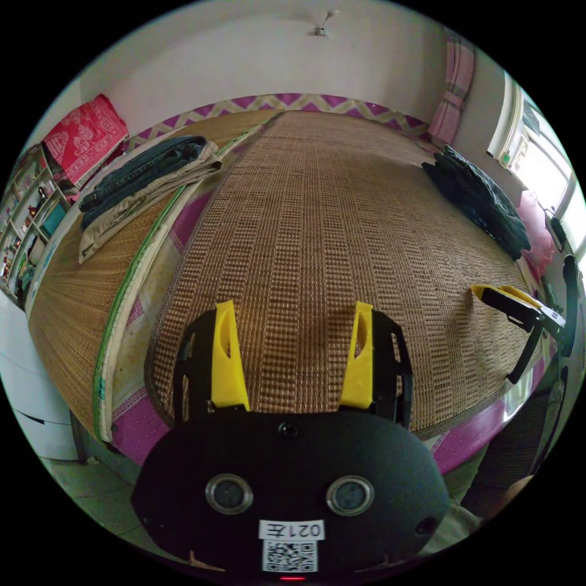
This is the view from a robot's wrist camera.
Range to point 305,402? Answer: approx. 15.8cm
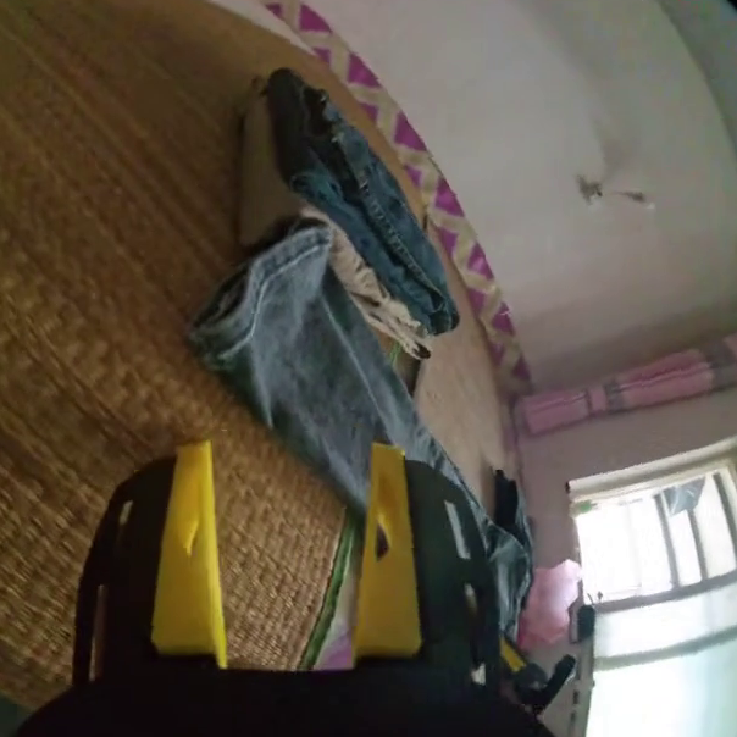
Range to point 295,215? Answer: approx. 32.1cm
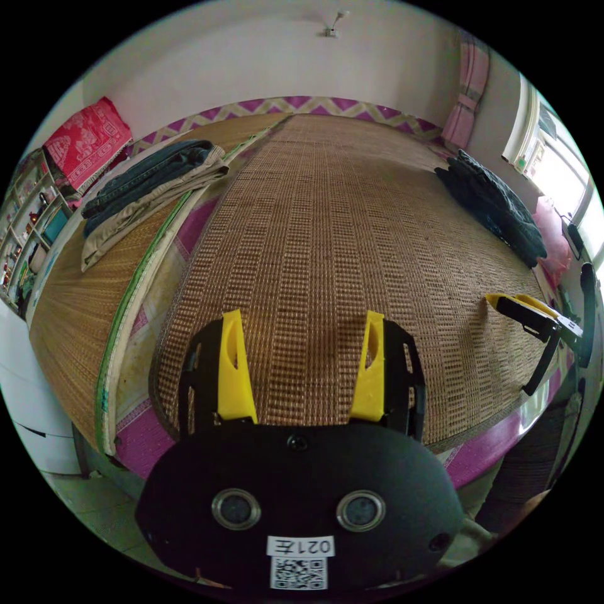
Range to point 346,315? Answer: approx. 20.5cm
